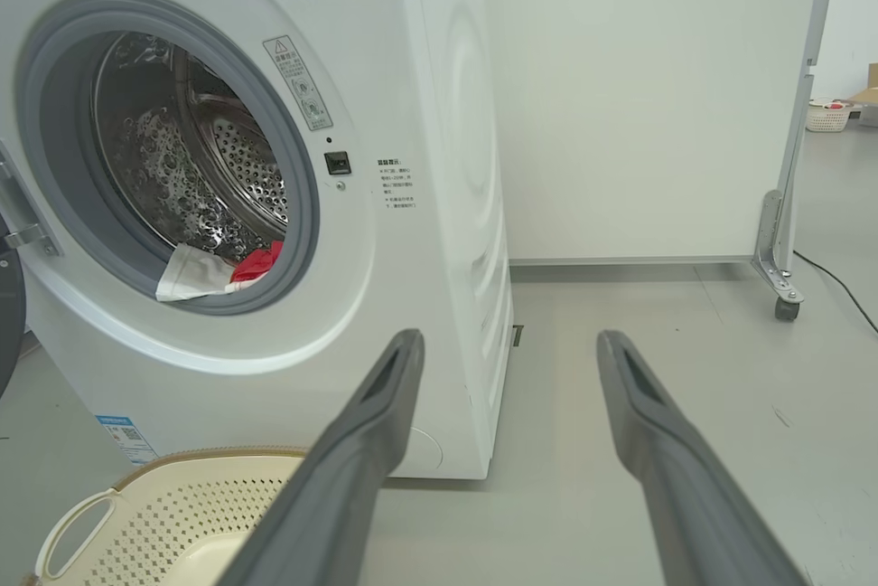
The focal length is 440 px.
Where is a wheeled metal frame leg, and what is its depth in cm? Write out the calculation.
Pixel: (764, 260)
Opposite edges: (762, 206), (786, 320)
Apparent size = sqrt((786 - 762)**2 + (320 - 206)**2) = 116 px
Physical size ~ 25.4 cm
Distance from the camera = focal length * physical size / apparent size = 440 * 25.4 / 116 = 96.3 cm
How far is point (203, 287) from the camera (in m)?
0.542
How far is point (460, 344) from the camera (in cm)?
50.9
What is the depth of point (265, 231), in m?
0.621
